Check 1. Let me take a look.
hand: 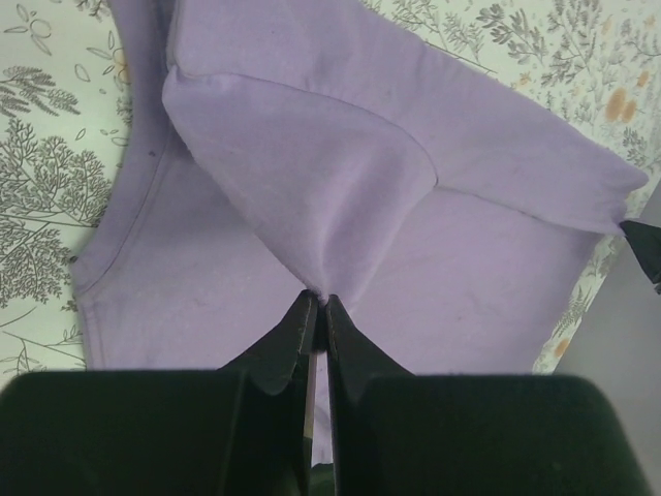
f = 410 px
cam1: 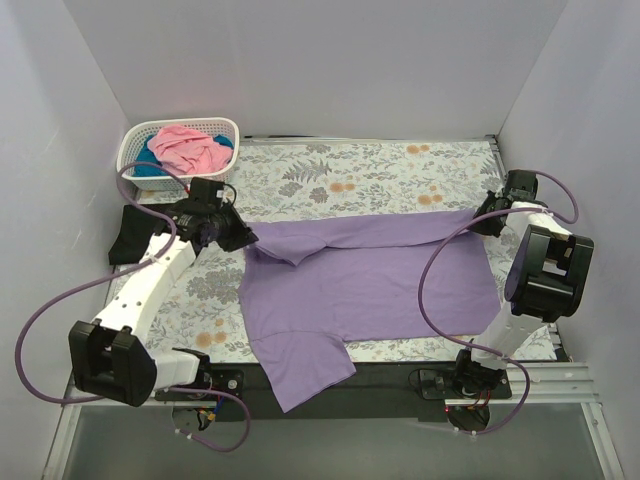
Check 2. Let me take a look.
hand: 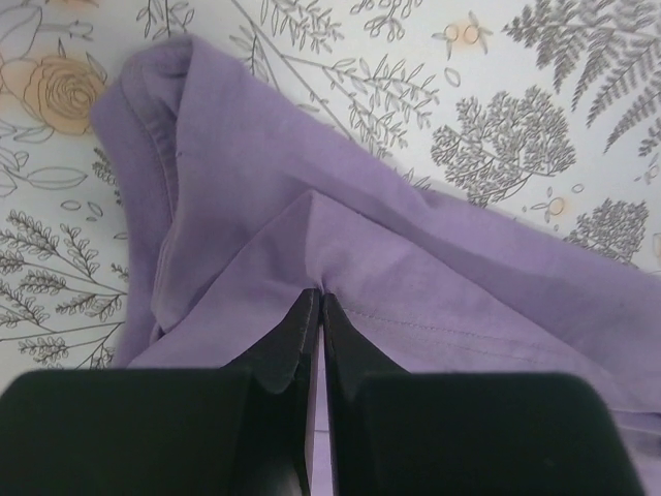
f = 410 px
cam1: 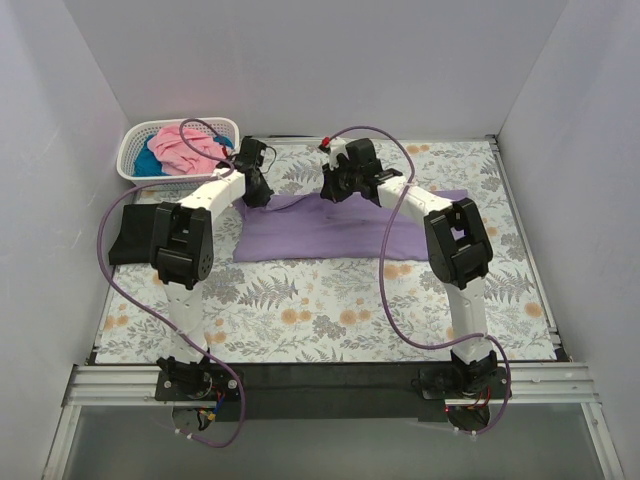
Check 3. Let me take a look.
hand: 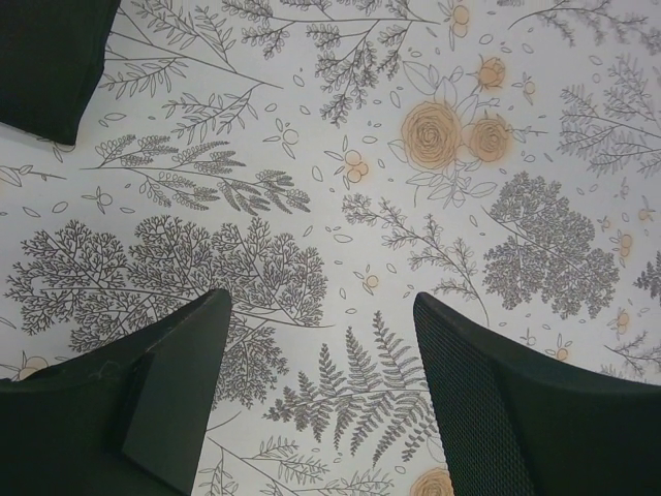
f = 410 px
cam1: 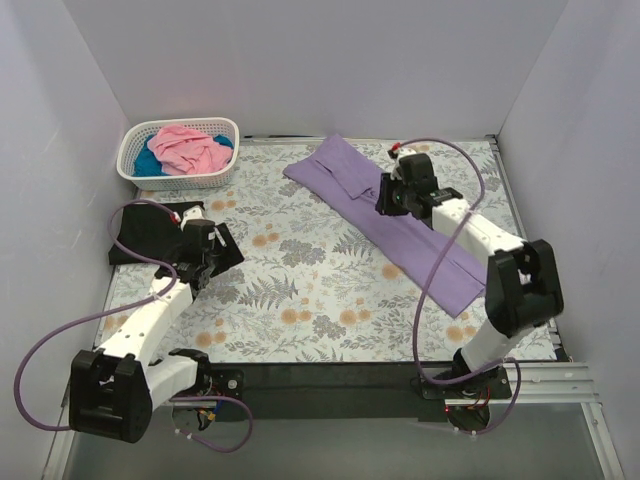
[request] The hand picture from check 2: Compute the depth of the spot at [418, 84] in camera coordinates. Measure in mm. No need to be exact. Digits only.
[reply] 167
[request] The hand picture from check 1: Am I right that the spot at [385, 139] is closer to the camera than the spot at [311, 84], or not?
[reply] Nope.
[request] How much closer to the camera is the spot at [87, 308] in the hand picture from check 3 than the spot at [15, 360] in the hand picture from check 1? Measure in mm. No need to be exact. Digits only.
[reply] 50
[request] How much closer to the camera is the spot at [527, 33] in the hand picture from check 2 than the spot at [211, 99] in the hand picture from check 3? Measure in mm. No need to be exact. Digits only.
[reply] 33
